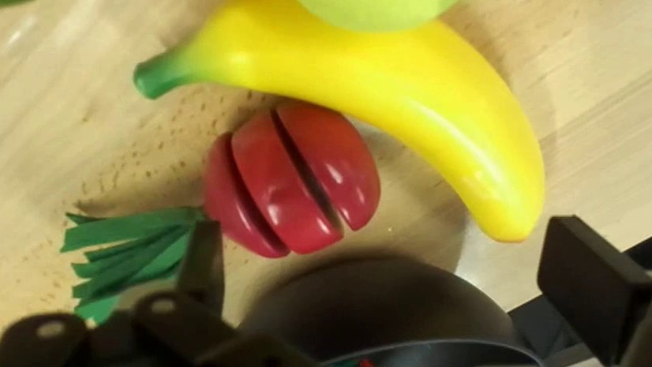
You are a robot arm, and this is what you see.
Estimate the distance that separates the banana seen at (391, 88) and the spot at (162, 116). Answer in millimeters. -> roughly 81 millimeters
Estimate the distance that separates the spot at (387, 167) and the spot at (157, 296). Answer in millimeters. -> roughly 139 millimeters
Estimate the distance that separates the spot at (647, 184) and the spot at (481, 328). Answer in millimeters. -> roughly 102 millimeters
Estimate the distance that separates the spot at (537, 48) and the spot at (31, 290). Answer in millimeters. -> roughly 222 millimeters
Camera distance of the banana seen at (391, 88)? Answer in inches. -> Its depth is about 7 inches.
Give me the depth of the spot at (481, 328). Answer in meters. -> Around 0.24 meters.
